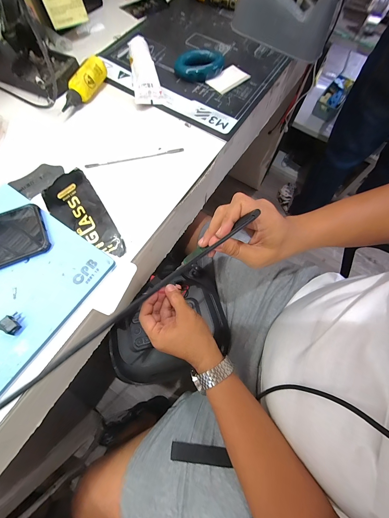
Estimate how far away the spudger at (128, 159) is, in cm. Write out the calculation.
Edges: (85, 168), (184, 149)
True size ≈ 16.7 cm
Size in the image = √((184 − 85)² + (168 − 149)²) = 101 px
Focal length ≈ 230 px
Depth = focal length × true size ÷ size in the image = 230 × 16.7 ÷ 101 = 38.0 cm
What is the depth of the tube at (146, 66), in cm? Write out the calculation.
Edges: (140, 35), (149, 105)
True size ≈ 13.2 cm
Size in the image = √((149 − 140)² + (105 − 35)²) = 71 px
Depth = focal length × true size ÷ size in the image = 230 × 13.2 ÷ 71 = 42.8 cm
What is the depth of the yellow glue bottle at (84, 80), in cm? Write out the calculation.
Edges: (102, 60), (63, 112)
True size ≈ 11.7 cm
Size in the image = √((102 − 63)² + (112 − 60)²) = 65 px
Depth = focal length × true size ÷ size in the image = 230 × 11.7 ÷ 65 = 41.4 cm
